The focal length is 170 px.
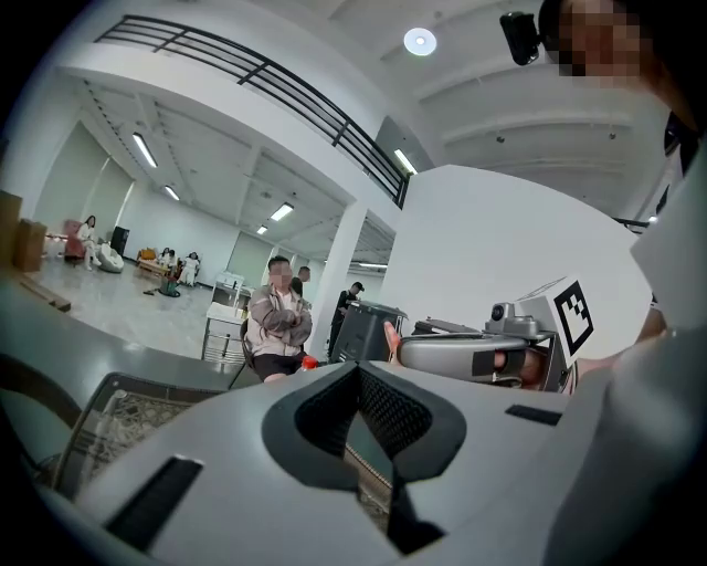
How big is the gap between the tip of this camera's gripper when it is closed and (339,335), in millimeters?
1721

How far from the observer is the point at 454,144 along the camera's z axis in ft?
10.582

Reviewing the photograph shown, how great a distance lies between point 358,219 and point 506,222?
1827 millimetres

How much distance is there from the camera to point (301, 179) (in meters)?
2.269

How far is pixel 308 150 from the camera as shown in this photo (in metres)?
1.521

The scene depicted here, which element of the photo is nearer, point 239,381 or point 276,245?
point 239,381

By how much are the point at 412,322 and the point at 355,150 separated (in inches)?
104.06

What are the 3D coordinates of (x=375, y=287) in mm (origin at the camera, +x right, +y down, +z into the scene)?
(635, 184, 5135)

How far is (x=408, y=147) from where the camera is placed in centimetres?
333.7

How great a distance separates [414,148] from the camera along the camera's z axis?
3.304m

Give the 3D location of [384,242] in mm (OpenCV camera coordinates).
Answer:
(708, -919, 3788)

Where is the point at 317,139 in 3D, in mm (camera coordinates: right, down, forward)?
(-423, -1632, 1548)

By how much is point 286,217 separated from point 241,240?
2701mm

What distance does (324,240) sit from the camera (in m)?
4.587

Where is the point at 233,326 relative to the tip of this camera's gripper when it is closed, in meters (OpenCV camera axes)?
(-1.192, 0.384, 1.289)

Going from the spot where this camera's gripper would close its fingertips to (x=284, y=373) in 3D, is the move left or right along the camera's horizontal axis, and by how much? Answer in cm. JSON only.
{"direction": "left", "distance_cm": 40.3}

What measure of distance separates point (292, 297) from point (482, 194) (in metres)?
2.589

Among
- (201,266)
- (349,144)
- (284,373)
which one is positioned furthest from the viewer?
(201,266)

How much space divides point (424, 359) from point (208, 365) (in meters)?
1.810

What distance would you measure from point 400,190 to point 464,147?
2.722m

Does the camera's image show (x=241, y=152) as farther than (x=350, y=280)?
No

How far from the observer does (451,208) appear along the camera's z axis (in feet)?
6.675

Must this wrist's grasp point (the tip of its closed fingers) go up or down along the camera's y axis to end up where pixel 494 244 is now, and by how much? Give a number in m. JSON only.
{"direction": "up", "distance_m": 0.477}

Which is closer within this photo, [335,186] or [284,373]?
[284,373]

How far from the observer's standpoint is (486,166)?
11.036 ft

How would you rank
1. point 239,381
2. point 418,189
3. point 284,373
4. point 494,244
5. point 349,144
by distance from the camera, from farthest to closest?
point 418,189 → point 349,144 → point 494,244 → point 239,381 → point 284,373

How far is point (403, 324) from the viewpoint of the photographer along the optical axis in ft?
5.642
